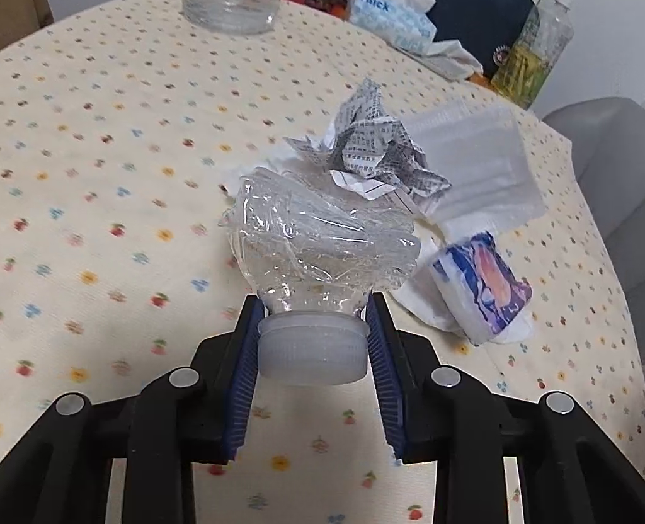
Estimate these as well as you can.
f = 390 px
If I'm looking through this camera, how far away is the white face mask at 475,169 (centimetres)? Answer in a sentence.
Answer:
In this image, the depth of the white face mask at 475,169 is roughly 21.5 centimeters.
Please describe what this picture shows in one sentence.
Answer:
A black two-jawed gripper is positioned around the white cap of a crumpled clear plastic bottle, above a patterned tablecloth on which crumpled printed paper, wrappers and other items are lying.
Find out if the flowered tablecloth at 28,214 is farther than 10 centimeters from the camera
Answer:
yes
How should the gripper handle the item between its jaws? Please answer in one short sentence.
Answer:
It should maintain a gentle but firm grip on the rigid cap, as the clear plastic body is thin and easily crushed.
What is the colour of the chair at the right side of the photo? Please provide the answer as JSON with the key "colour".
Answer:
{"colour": "grey"}
